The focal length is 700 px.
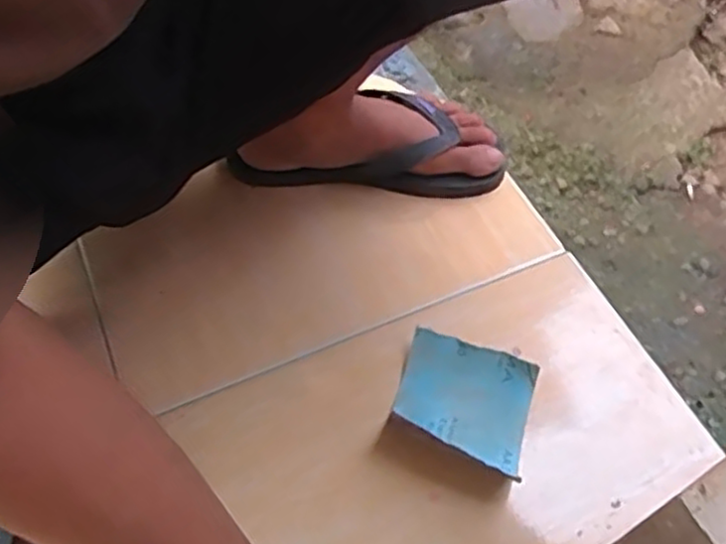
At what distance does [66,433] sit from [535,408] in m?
0.350

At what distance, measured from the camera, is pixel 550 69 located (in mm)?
1417

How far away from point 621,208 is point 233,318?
90.4 cm

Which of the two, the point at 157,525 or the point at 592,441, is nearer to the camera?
the point at 157,525

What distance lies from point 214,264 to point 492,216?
0.258 m

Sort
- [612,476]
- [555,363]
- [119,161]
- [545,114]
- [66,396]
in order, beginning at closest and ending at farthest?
[66,396], [119,161], [612,476], [555,363], [545,114]

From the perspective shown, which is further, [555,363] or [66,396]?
[555,363]

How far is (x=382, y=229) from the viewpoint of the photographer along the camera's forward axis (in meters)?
0.643

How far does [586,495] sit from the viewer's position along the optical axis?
0.505m

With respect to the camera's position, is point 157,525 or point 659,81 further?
point 659,81

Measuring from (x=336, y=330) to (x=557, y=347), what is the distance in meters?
0.184

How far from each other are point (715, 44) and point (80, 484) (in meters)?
1.656

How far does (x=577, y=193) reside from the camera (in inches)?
50.48

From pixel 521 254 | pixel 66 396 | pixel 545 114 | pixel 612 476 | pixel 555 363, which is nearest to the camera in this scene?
pixel 66 396

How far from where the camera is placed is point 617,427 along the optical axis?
1.766 ft

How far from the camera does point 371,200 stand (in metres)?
0.662

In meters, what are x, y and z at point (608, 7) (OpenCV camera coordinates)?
(0.516, -0.557, 1.472)

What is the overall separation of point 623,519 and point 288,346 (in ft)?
0.934

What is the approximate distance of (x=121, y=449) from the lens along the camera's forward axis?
0.345 m

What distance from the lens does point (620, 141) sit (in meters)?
1.381

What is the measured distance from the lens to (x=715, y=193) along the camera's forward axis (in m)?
1.350

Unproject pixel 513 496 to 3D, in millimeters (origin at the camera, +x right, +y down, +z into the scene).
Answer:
(110, 164, 509)

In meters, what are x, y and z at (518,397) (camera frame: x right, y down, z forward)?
(0.120, 0.097, 0.540)
